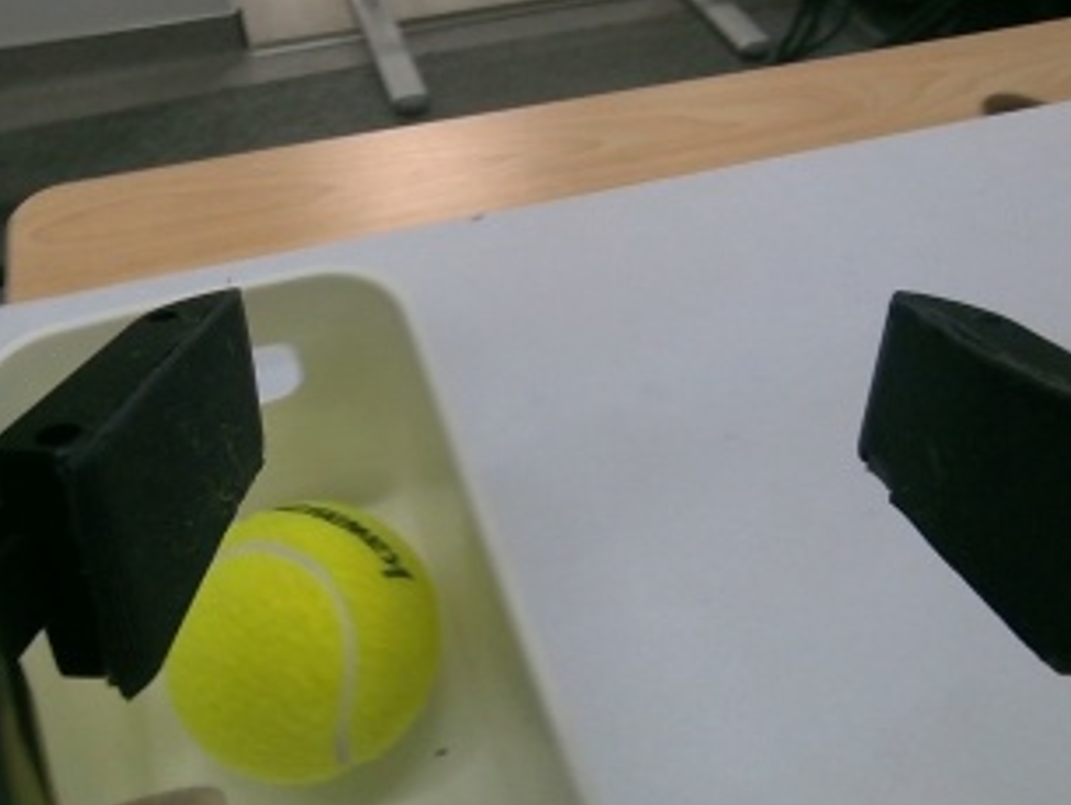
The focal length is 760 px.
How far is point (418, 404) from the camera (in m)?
0.186
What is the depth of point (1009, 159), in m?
0.393
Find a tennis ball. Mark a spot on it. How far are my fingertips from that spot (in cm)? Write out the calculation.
Where the fingertips would meet: at (547, 366), depth ~ 10.8 cm
Tennis ball: at (299, 670), depth ~ 16.4 cm
Forward = object depth - fingertip depth = 16.4 - 10.8 = 5.6 cm
Right of the fingertips ~ -5.1 cm
Down from the fingertips ~ 6.3 cm
Straight-line distance = sqrt(forward**2 + right**2 + down**2) = sqrt(5.6**2 + (-5.1)**2 + 6.3**2) = 9.9 cm
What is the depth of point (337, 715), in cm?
16.8
